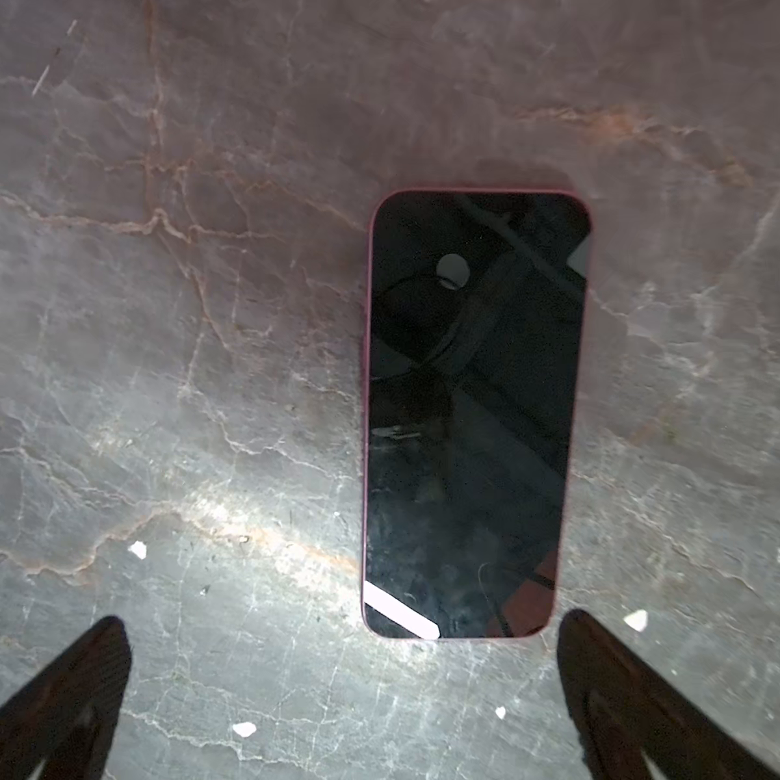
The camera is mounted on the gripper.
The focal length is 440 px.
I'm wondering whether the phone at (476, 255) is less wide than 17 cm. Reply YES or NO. YES.
